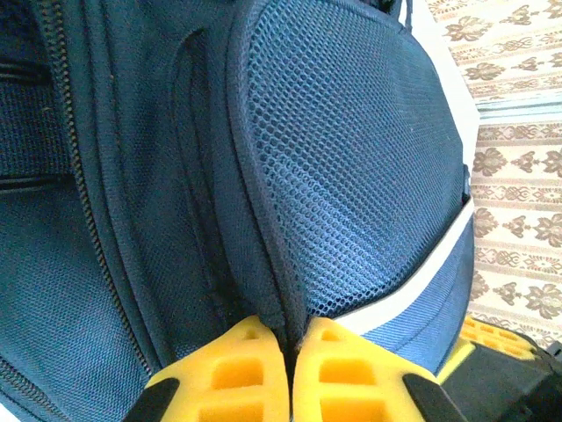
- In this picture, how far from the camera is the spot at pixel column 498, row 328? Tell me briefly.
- Roughly 8.8 inches from the viewpoint.
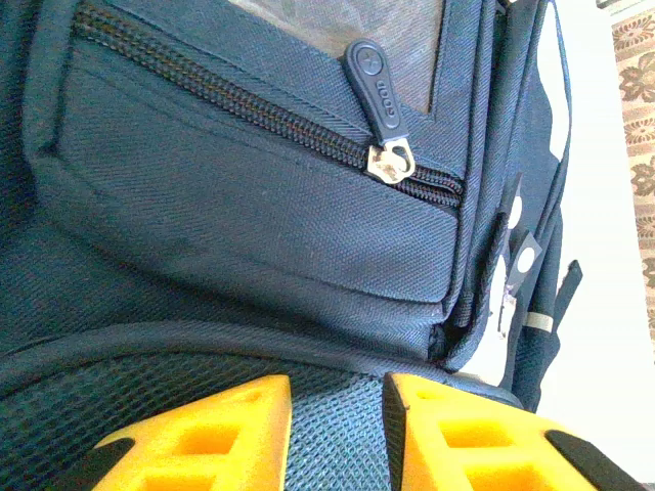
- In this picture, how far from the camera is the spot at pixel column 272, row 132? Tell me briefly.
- Roughly 4.3 inches from the viewpoint.
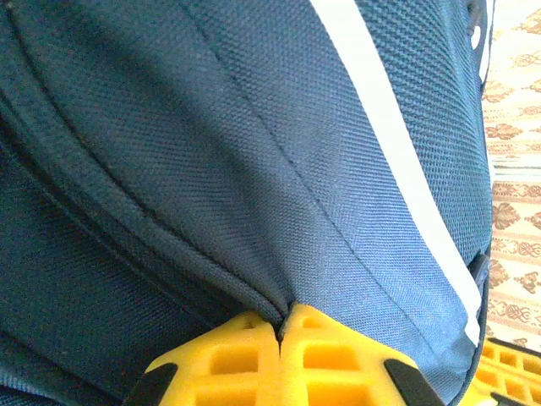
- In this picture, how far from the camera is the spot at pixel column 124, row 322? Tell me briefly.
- Roughly 3.3 inches from the viewpoint.
